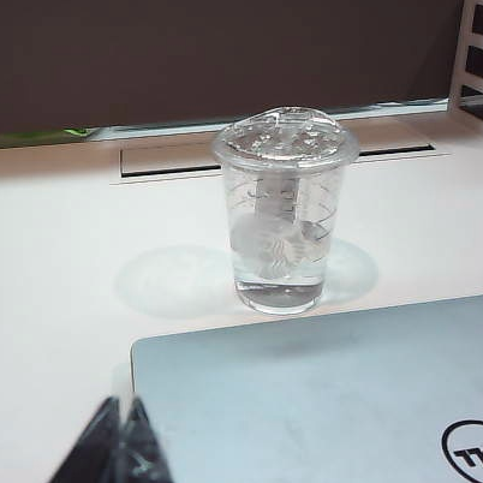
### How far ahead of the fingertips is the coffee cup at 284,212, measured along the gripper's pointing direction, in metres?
0.231

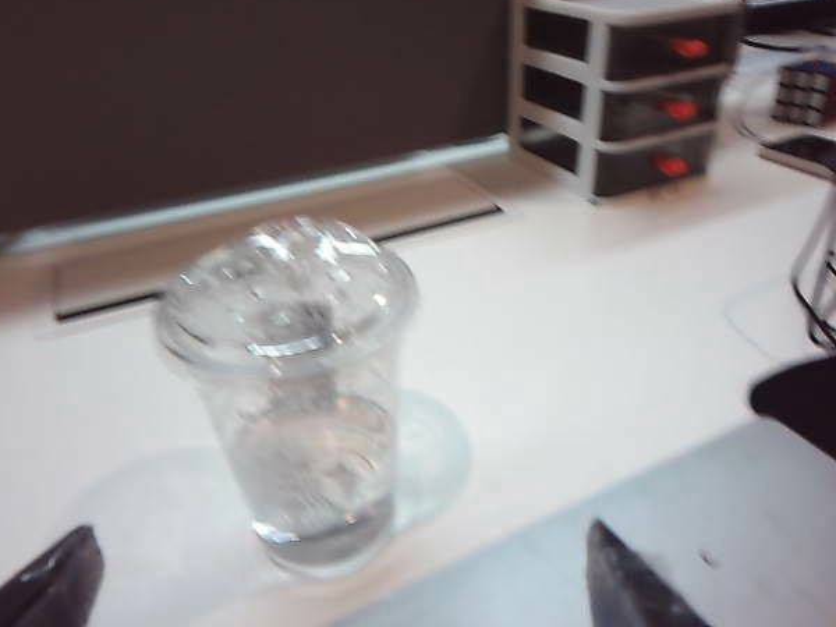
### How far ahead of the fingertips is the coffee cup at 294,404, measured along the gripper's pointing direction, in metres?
0.101

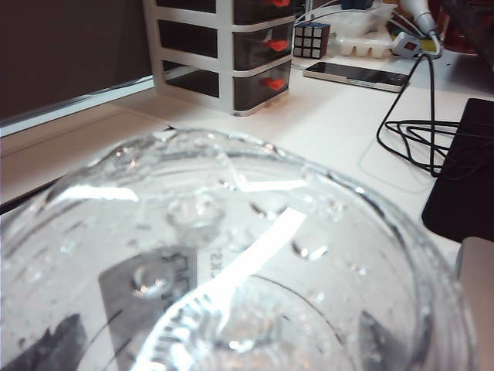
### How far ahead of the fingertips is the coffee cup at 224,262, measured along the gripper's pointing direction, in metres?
0.119

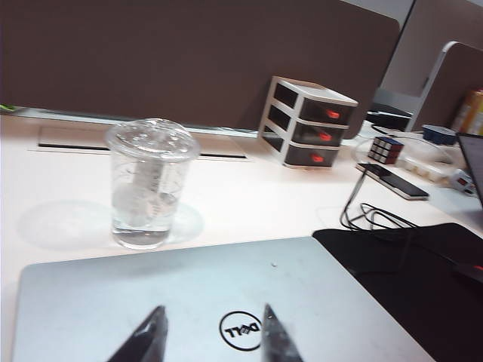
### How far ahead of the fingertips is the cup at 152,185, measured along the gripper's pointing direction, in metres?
0.227

